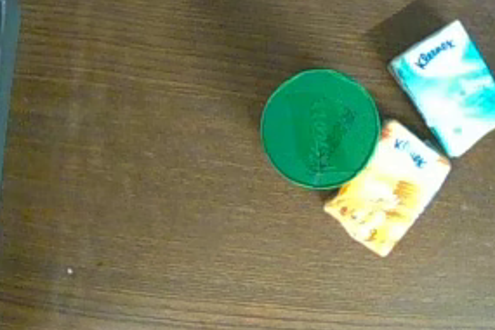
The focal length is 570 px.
In image pixel coordinates, with x growing rightward, does the teal packet near (x=442, y=72) have a larger x value than the green lid near (x=322, y=125)? yes
If the robot collected items in top-down order as shown in the photo, which of the green lid near (x=322, y=125) or the teal packet near (x=442, y=72) would be collected later? the green lid
If you walked around to the far side and faced the camera, would the teal packet near (x=442, y=72) be on your right or left relative to the green lid near (x=322, y=125)? left
